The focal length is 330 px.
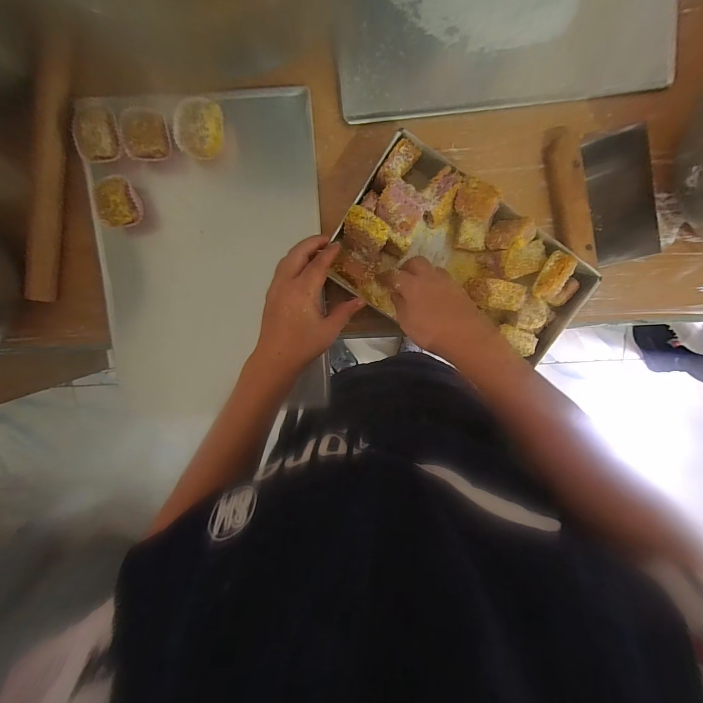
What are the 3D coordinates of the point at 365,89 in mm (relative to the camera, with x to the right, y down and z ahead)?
(15, -282, 351)

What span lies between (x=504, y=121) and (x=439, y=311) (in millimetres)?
257

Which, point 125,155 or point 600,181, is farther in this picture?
point 600,181

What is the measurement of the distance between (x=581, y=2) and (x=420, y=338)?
0.406 m

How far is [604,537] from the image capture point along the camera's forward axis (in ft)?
0.712

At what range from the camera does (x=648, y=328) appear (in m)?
1.246

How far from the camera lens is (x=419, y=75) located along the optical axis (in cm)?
35.1

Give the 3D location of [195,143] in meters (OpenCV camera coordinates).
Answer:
(-0.163, -0.218, 0.341)

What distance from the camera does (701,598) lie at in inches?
6.86

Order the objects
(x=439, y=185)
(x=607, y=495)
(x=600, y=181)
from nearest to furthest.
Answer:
(x=607, y=495), (x=439, y=185), (x=600, y=181)

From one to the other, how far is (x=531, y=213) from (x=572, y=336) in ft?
3.335

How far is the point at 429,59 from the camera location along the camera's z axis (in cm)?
35.0

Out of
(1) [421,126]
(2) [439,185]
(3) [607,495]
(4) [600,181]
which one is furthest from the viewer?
(4) [600,181]

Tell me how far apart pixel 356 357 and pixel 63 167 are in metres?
0.960

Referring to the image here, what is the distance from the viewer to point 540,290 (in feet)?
1.117

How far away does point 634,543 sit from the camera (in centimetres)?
20.3

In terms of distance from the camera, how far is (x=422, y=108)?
0.358m

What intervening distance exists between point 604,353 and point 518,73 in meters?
1.235

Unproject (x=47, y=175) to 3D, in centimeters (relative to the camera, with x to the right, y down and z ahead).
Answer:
(-32.4, -18.8, 34.7)

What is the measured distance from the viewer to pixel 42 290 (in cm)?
37.7

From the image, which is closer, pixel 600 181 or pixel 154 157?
pixel 154 157

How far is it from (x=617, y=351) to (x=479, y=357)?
135.3cm

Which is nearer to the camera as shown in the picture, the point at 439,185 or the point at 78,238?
the point at 439,185
